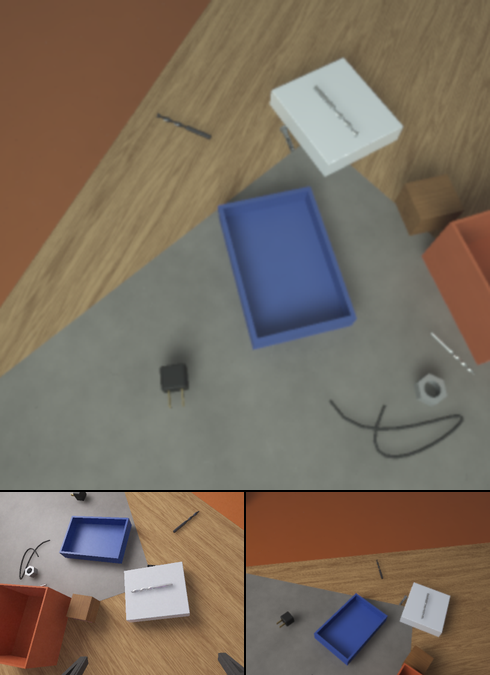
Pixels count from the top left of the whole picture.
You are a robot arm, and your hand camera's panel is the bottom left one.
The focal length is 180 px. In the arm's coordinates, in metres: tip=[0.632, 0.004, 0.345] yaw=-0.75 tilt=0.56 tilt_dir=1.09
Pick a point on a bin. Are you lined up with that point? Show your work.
Bin: at (19, 625)
Spot straight below the gripper: (173, 653)
Error right in the picture ≈ -0.367 m
Error up in the picture ≈ 0.074 m
Picture right, in the arm's axes = (cos(yaw), sin(yaw)) = (cos(-0.75), sin(-0.75)) = (0.732, -0.682)
Picture up, in the arm's axes = (-sin(yaw), cos(yaw)) = (0.682, 0.732)
Move = error right * picture right + error up * picture up = -0.367 * (0.732, -0.682) + 0.074 * (0.682, 0.732) = (-0.218, 0.304) m
New position = tip + move = (0.632, 0.004) + (-0.218, 0.304) = (0.414, 0.308) m
Distance to move = sqrt((-0.218)^2 + 0.304^2) = 0.374 m
Lined up (within 0.02 m)? 0.374 >= 0.02, so no
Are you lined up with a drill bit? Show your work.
Drill bit: at (154, 587)
Spot straight below the gripper: (173, 653)
Error right in the picture ≈ -0.027 m
Error up in the picture ≈ 0.128 m
Picture right, in the arm's axes = (cos(yaw), sin(yaw)) = (cos(-0.75), sin(-0.75)) = (0.732, -0.682)
Picture up, in the arm's axes = (-sin(yaw), cos(yaw)) = (0.682, 0.732)
Move = error right * picture right + error up * picture up = -0.027 * (0.732, -0.682) + 0.128 * (0.682, 0.732) = (0.068, 0.112) m
New position = tip + move = (0.632, 0.004) + (0.068, 0.112) = (0.700, 0.116) m
Distance to move = sqrt(0.068^2 + 0.112^2) = 0.131 m
Lined up (within 0.02 m)? 0.131 >= 0.02, so no
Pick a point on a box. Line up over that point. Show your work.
Box: at (156, 598)
Spot straight below the gripper: (173, 653)
Error right in the picture ≈ -0.025 m
Error up in the picture ≈ 0.107 m
Picture right, in the arm's axes = (cos(yaw), sin(yaw)) = (cos(-0.75), sin(-0.75)) = (0.732, -0.682)
Picture up, in the arm's axes = (-sin(yaw), cos(yaw)) = (0.682, 0.732)
Move = error right * picture right + error up * picture up = -0.025 * (0.732, -0.682) + 0.107 * (0.682, 0.732) = (0.055, 0.095) m
New position = tip + move = (0.632, 0.004) + (0.055, 0.095) = (0.687, 0.099) m
Distance to move = sqrt(0.055^2 + 0.095^2) = 0.110 m
Lined up to begin with (within 0.02 m)? 0.110 >= 0.02, so no
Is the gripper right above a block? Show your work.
Block: at (83, 608)
Spot straight below the gripper: (173, 653)
Error right in the picture ≈ -0.176 m
Error up in the picture ≈ 0.095 m
Picture right, in the arm's axes = (cos(yaw), sin(yaw)) = (cos(-0.75), sin(-0.75)) = (0.732, -0.682)
Picture up, in the arm's axes = (-sin(yaw), cos(yaw)) = (0.682, 0.732)
Move = error right * picture right + error up * picture up = -0.176 * (0.732, -0.682) + 0.095 * (0.682, 0.732) = (-0.064, 0.190) m
New position = tip + move = (0.632, 0.004) + (-0.064, 0.190) = (0.568, 0.194) m
Distance to move = sqrt((-0.064)^2 + 0.190^2) = 0.200 m
Lined up (within 0.02 m)? 0.200 >= 0.02, so no
